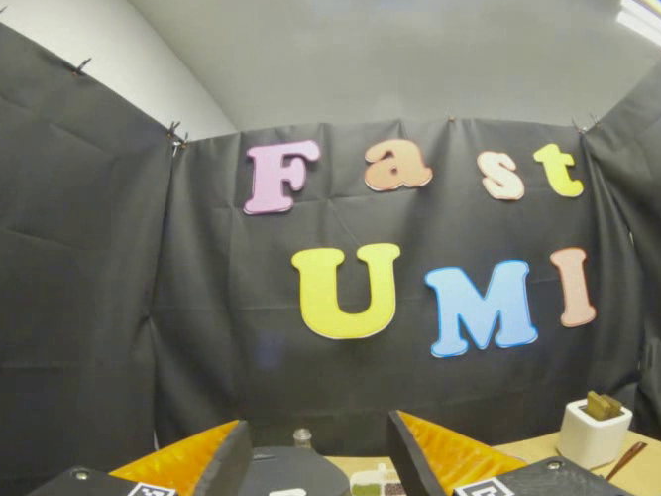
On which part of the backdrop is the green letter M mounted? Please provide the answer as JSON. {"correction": "The letter M is blue, not green.", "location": "lower row of letters, between the U and the I"}
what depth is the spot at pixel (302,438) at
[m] Approx. 0.742 m.
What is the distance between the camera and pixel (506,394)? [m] Approx. 0.836 m.
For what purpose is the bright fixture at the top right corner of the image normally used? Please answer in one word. Lighting
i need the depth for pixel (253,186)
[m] Approx. 1.263 m.
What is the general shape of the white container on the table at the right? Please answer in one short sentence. The white container is roughly cube-shaped with rounded edges.
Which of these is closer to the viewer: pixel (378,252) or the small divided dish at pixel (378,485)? The small divided dish at pixel (378,485).
